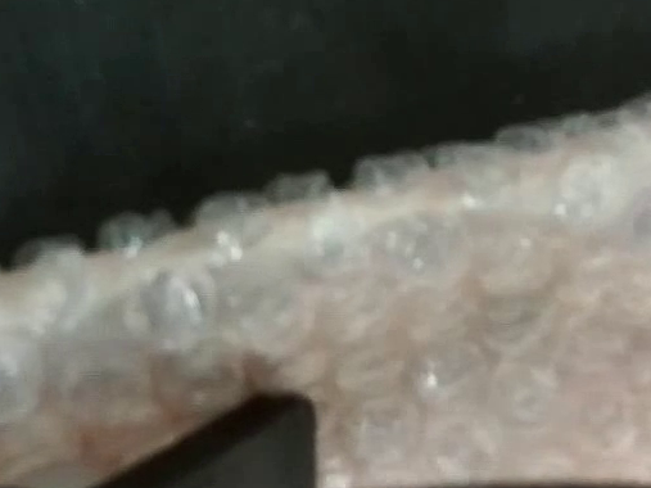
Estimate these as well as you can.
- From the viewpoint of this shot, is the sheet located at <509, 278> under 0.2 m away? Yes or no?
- yes
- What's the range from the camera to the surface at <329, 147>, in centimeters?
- 13.7 cm
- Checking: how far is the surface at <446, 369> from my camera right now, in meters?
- 0.142 m
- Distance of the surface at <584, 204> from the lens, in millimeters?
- 142 mm
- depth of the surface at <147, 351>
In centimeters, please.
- 12.8 cm
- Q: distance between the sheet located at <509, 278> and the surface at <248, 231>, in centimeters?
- 4.1 cm
